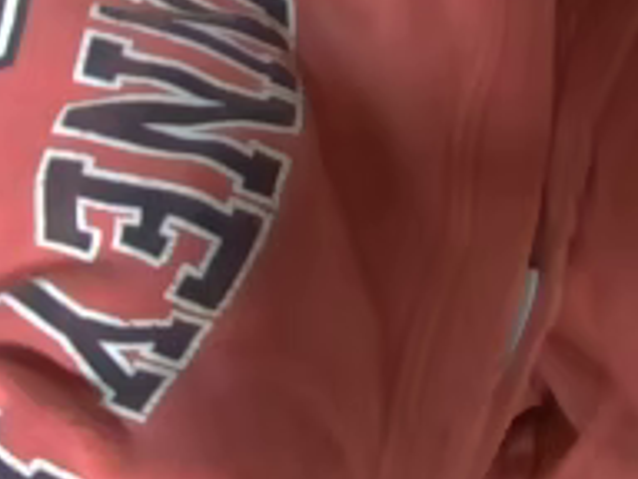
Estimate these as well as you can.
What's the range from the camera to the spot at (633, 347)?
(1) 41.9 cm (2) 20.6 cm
(2) 20.6 cm
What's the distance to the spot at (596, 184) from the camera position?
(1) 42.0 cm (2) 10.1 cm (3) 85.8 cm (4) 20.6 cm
(4) 20.6 cm
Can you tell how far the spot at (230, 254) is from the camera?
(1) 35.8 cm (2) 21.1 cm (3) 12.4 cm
(2) 21.1 cm
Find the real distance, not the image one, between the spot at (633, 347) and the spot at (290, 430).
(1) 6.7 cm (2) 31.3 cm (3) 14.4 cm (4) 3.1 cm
(1) 6.7 cm
